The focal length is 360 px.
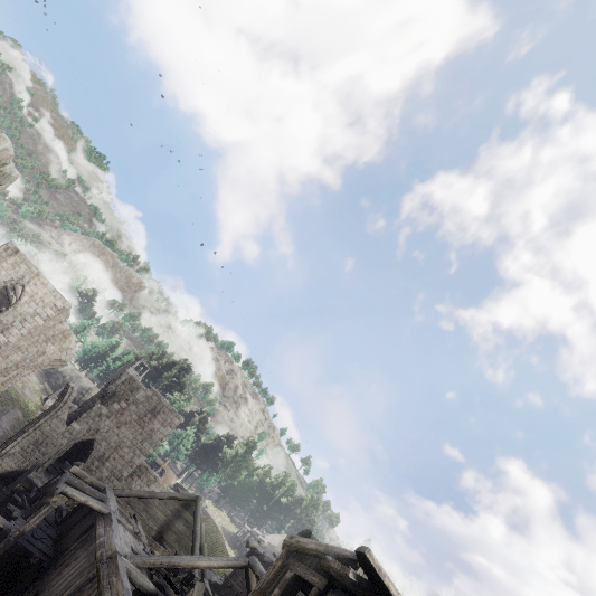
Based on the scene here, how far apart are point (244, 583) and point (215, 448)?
133 ft

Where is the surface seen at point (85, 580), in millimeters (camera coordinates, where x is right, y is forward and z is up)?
(-7692, 11983, -10232)

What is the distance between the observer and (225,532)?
194ft

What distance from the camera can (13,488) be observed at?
71.1 feet

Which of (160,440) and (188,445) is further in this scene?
(188,445)

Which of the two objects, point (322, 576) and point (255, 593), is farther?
point (255, 593)

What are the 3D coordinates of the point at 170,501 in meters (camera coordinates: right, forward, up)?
(-8.36, 22.17, -13.31)

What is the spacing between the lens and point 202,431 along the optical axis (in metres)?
74.5

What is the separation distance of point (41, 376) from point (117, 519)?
54066 mm

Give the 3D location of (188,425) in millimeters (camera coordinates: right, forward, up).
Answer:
(-23827, 74607, -27708)

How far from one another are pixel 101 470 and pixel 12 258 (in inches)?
675

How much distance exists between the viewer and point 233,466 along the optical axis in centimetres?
6229

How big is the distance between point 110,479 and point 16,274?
17.0 m

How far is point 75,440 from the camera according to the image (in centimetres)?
2580

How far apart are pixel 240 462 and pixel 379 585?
6277cm

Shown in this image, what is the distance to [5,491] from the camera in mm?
19553

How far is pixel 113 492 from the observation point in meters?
20.5

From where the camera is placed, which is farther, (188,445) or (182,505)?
(188,445)

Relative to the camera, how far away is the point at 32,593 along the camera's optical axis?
1351cm

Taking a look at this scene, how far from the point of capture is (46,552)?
15599mm

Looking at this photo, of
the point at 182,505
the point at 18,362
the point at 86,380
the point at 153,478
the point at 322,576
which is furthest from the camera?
the point at 86,380

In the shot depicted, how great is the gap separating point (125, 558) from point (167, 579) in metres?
2.60

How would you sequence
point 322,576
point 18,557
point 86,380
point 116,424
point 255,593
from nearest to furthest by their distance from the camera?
point 322,576
point 255,593
point 18,557
point 116,424
point 86,380
